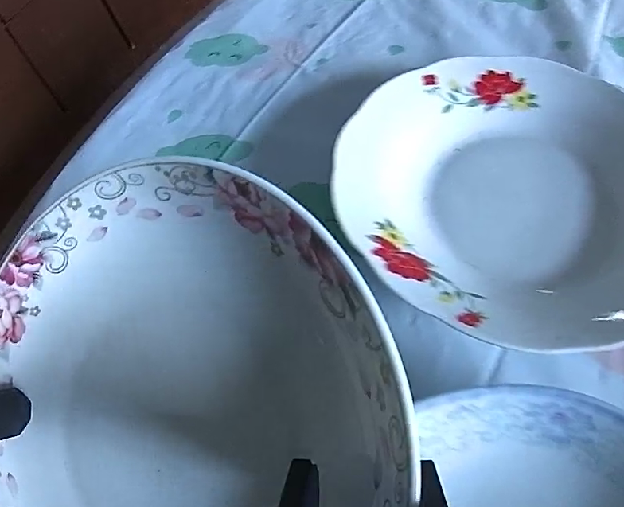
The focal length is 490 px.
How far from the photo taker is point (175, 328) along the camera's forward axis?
0.146 meters

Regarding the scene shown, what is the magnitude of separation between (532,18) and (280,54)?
0.188 metres

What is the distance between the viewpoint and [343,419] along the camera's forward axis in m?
0.119

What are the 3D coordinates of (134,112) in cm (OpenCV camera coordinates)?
(-13.1, -10.8, 33.8)

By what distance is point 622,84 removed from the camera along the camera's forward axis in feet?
0.850

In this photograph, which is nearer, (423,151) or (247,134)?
(423,151)

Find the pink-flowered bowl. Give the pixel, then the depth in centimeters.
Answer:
(193, 404), 14.1 centimeters

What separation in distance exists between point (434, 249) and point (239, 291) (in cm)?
10.7

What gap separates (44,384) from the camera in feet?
0.511

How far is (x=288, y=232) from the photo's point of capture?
124mm

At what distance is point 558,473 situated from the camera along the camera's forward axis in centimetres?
14.3

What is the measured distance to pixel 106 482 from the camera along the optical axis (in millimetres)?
142

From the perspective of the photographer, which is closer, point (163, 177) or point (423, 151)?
point (163, 177)

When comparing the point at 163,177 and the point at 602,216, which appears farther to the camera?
the point at 602,216

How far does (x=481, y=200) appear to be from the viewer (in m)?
0.229

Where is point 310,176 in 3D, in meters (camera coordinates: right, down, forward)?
(-0.001, -0.041, 0.260)

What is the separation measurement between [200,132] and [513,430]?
251 mm

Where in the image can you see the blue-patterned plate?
[590,499]

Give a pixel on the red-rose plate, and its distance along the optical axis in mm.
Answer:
(517, 199), 225 mm

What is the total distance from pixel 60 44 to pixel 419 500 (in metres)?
2.014
